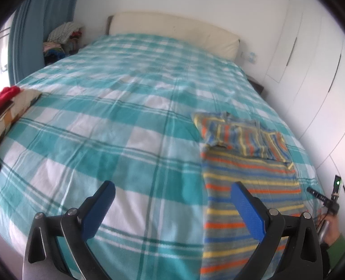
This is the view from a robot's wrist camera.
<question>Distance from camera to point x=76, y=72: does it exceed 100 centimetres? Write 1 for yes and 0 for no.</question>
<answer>0</answer>
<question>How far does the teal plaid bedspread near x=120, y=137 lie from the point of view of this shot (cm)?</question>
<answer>The depth is 30.8 centimetres.</answer>
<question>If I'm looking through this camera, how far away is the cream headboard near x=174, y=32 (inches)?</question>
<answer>49.5 inches or so.</answer>
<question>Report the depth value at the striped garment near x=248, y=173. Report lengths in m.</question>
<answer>It's roughly 0.305 metres from the lens.</answer>
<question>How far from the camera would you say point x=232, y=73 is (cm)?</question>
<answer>Around 116.7 centimetres.</answer>
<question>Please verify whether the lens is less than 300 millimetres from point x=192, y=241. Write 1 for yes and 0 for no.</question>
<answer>1</answer>
